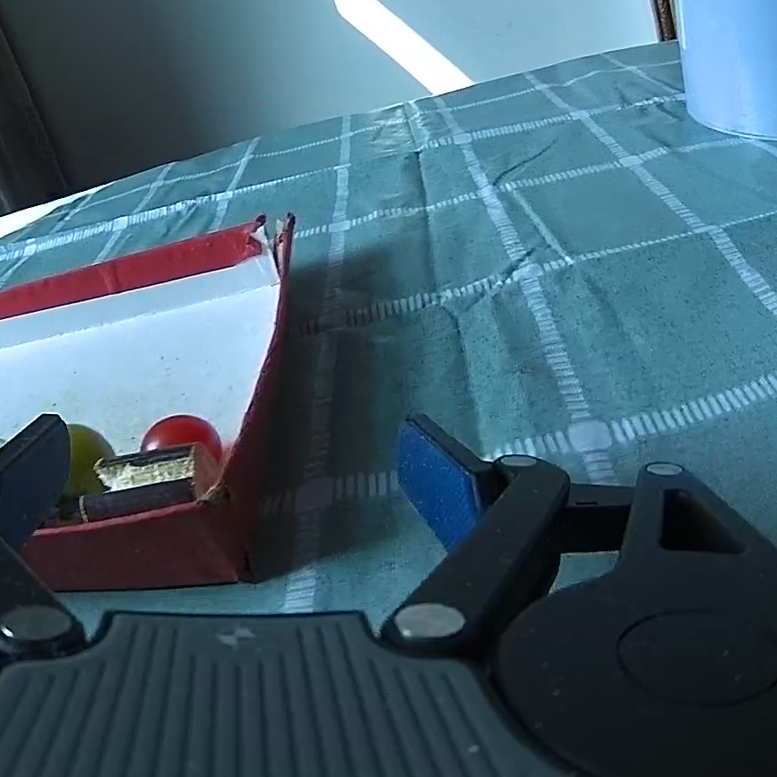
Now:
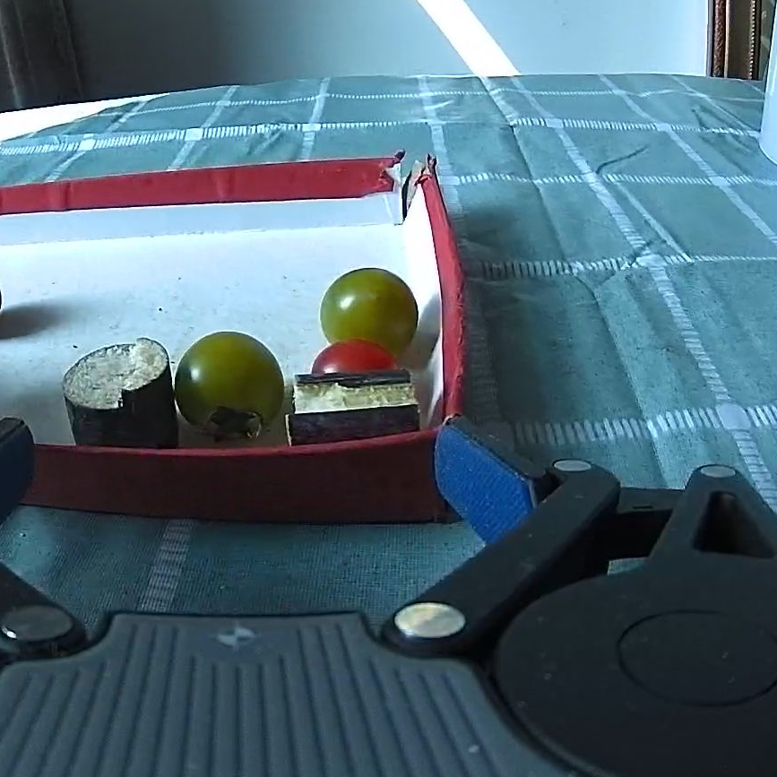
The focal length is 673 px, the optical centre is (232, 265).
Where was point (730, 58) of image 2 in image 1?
hidden
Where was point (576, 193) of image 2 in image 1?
[467, 212]
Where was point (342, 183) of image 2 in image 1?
[215, 255]
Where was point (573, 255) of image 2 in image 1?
[444, 283]
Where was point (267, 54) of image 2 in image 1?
[232, 116]
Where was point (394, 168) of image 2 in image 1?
[259, 232]
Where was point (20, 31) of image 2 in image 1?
out of view
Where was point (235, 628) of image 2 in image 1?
on the gripper
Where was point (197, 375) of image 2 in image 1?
hidden
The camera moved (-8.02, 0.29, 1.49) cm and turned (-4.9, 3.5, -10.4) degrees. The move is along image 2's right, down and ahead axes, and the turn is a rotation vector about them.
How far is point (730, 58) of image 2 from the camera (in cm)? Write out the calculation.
Match in image 1: hidden, so can't triangulate
Depth ~ 71.4 cm
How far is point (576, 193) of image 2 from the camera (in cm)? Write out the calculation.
Match in image 1: (467, 212)
Lens distortion: too large to triangulate
Depth ~ 33.6 cm
